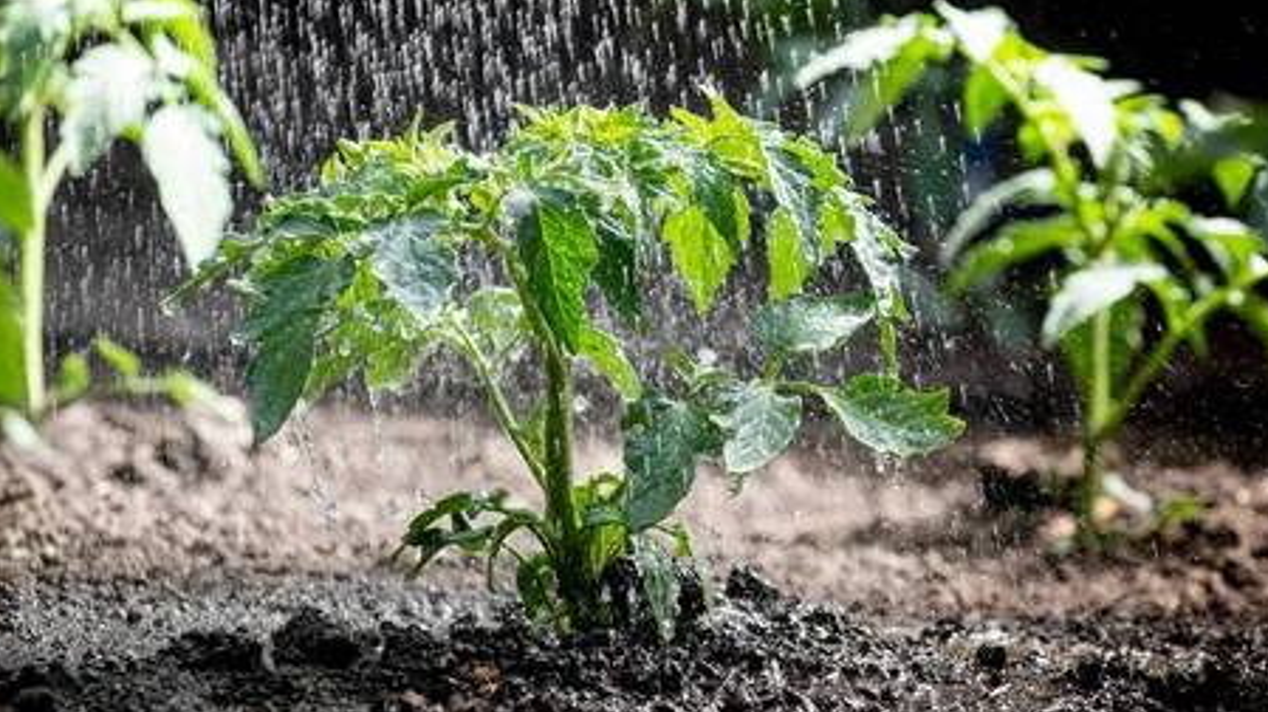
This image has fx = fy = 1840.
Input: Which is further into the scene, the leafy sprout near column 569, row 312 or the spot at column 1105, row 241?
Output: The spot at column 1105, row 241
Input: depth check: the spot at column 103, row 77 vs the spot at column 569, row 628, which is farther
Output: The spot at column 569, row 628
Input: Report the depth value at the plant stem near column 554, row 447.
Output: About 70.5 centimetres
Input: how far between the plant stem near column 554, row 447 and the leafy sprout near column 569, row 312
Output: About 7.9 centimetres
Input: Along the viewing direction, how far away is the spot at column 176, row 137?
Output: About 63.3 centimetres
Input: How far would I have to move to get from the spot at column 1105, row 241 to the spot at column 103, row 77 in a straight line?
Output: About 39.2 centimetres
Input: I'd like to know the distance between the spot at column 569, row 628 and the spot at column 176, row 137.
Output: About 24.7 centimetres
